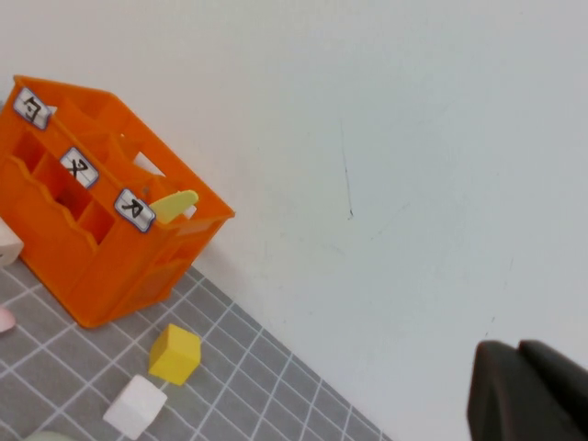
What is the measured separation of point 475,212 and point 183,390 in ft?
1.206

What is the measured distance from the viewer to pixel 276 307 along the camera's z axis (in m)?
0.717

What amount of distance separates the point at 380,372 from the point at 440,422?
95mm

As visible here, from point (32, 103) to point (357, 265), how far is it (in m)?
0.391

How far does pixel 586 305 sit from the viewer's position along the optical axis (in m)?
0.625

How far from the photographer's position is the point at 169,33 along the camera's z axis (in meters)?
0.665

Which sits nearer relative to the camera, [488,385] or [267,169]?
[488,385]

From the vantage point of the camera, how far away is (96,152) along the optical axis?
0.534 m

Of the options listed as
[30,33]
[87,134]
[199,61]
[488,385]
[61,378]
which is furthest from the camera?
[30,33]

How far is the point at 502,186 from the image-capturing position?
0.616 metres

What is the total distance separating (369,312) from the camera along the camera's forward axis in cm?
68.8

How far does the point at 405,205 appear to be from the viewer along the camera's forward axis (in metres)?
0.646

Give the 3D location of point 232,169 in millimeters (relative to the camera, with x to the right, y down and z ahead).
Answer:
(-73, -80, 688)

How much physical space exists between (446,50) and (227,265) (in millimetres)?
364

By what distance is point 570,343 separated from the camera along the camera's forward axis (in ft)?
2.096

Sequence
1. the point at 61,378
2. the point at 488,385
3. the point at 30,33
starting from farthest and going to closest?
the point at 30,33 > the point at 61,378 > the point at 488,385

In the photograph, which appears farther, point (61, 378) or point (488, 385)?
point (61, 378)

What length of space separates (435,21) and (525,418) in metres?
0.578

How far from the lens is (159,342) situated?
20.89 inches

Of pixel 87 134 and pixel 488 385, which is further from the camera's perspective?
pixel 87 134

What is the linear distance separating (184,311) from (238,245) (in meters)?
0.122

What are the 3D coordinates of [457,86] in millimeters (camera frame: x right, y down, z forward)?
(179, -158, 603)

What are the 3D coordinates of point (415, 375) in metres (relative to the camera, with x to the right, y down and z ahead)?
(0.154, 0.176, 0.693)
